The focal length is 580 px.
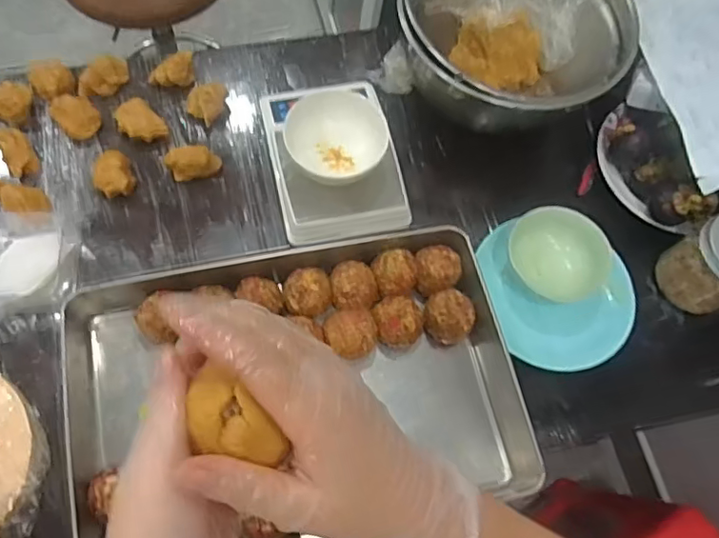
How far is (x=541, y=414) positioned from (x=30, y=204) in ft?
2.013

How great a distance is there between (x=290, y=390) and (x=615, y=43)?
0.648 metres

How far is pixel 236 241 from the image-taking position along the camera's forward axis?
68.0cm

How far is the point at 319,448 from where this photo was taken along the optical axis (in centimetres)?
25.8

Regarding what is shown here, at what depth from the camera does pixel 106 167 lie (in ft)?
2.177

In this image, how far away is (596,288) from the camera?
0.686 metres

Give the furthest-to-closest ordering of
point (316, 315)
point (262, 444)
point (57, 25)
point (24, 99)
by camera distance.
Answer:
point (57, 25) > point (24, 99) > point (316, 315) > point (262, 444)

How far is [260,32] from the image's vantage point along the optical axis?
70.44 inches

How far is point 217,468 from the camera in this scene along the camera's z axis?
0.240m

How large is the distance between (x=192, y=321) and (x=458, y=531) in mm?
164

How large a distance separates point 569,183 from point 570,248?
174mm

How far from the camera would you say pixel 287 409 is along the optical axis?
0.254m

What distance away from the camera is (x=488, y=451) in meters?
0.615

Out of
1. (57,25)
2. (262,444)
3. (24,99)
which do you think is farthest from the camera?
(57,25)

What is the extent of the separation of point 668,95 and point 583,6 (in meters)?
0.166

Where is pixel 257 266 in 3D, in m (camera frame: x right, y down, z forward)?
(-0.118, -0.002, 0.645)

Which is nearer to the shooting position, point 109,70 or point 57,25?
point 109,70

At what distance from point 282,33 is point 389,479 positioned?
5.819 ft

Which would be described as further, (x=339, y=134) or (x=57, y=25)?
(x=57, y=25)

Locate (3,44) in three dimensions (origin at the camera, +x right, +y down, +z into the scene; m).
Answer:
(-1.021, -0.639, 1.595)

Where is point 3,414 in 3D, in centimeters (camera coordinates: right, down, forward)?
(-35.8, 14.6, 54.7)

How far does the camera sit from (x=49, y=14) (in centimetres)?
173.3
